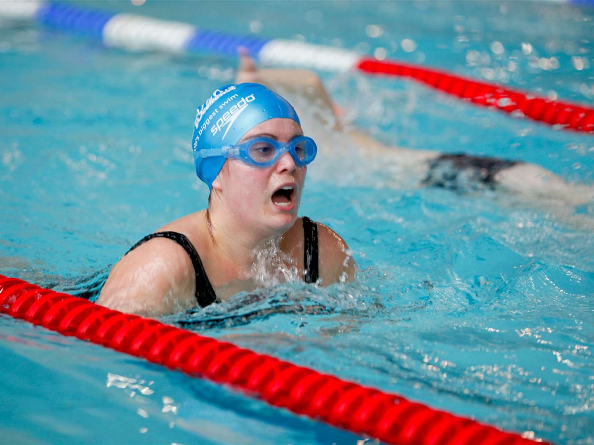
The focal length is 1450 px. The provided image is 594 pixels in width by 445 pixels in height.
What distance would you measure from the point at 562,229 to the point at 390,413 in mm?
3491

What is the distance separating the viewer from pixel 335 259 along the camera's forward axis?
17.9ft

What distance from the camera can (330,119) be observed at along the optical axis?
9.19 m

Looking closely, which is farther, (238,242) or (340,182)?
(340,182)

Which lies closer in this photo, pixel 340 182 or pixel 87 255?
pixel 87 255

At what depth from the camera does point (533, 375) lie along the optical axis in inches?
177

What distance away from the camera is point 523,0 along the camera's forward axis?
18.2 metres

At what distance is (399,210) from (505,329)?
282 cm

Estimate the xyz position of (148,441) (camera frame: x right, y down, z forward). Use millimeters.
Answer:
(-395, 582, 3854)

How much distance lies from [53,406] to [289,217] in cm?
101

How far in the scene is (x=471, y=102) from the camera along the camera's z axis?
11.1 m

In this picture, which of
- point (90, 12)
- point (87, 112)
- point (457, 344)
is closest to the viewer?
point (457, 344)

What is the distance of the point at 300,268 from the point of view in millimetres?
5258

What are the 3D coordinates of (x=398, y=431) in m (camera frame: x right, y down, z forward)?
(0.26, 0.53, 3.70)

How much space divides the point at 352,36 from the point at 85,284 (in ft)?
35.1

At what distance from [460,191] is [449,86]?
11.6 ft

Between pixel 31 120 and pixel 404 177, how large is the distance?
2981 mm

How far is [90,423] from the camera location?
157 inches

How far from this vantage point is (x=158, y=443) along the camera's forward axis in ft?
12.6

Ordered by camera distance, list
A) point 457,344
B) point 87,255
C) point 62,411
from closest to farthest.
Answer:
point 62,411, point 457,344, point 87,255

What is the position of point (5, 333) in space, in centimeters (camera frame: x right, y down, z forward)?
(-93, 35, 463)

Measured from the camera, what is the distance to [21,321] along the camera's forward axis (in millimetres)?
4789

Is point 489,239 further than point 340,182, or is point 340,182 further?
point 340,182
